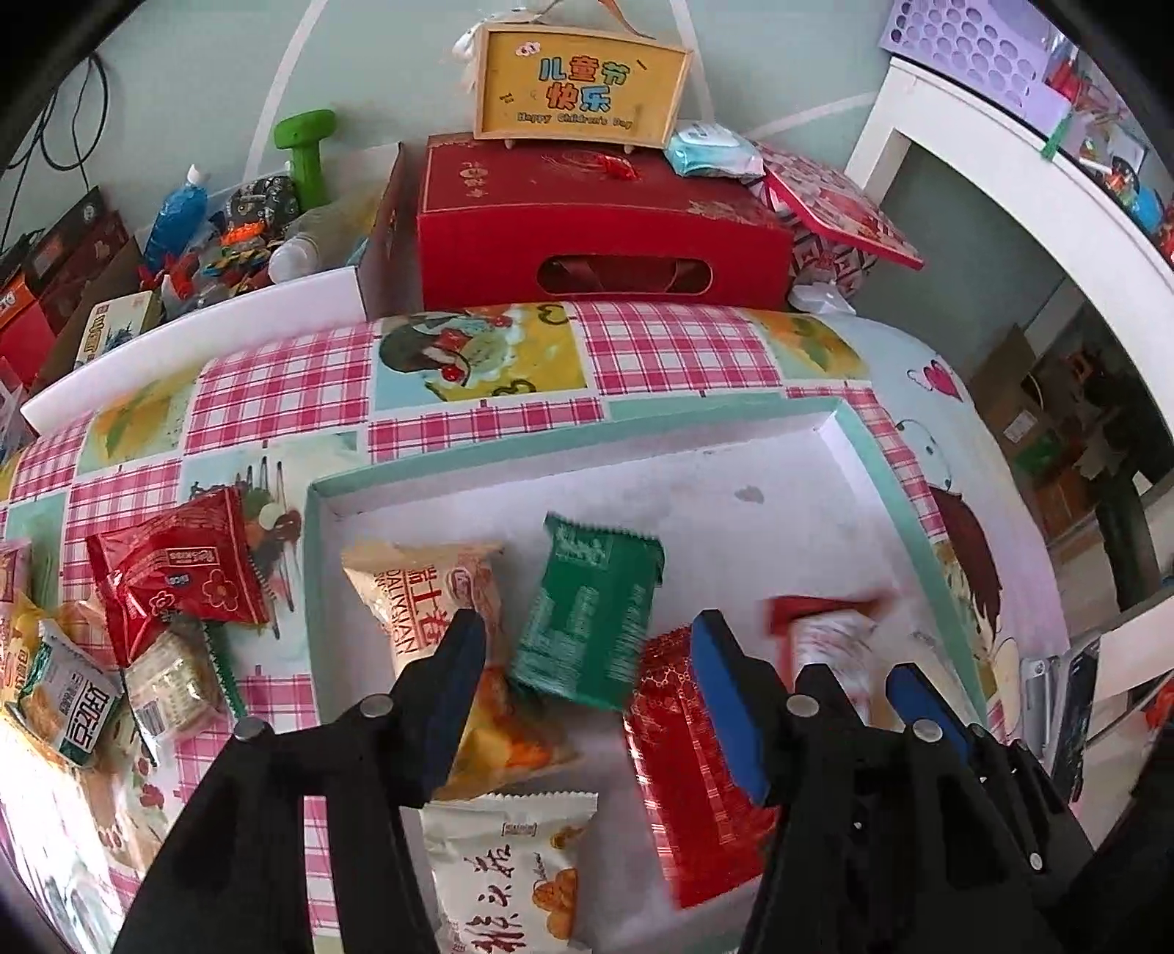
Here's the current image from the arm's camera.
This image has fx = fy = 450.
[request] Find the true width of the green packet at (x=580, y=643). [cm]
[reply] 4.1 centimeters
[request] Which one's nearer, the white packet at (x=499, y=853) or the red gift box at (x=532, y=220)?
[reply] the white packet
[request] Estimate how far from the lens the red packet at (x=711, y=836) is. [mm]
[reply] 133 millimeters
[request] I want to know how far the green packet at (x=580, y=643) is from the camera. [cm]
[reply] 14.9 centimeters
